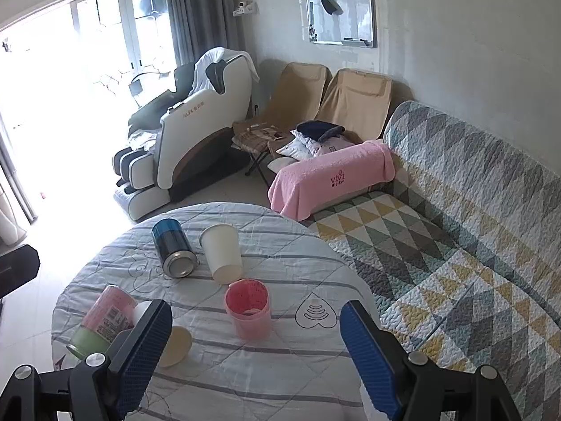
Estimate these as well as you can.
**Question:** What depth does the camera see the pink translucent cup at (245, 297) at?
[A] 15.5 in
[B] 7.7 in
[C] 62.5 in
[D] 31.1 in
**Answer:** A

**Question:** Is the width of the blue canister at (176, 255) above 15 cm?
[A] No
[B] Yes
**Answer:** A

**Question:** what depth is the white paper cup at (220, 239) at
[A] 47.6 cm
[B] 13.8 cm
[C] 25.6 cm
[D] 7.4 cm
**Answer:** A

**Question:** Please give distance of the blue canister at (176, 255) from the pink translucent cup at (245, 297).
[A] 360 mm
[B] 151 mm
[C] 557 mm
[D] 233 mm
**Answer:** B

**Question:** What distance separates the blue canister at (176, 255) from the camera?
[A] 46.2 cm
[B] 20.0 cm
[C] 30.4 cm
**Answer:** A

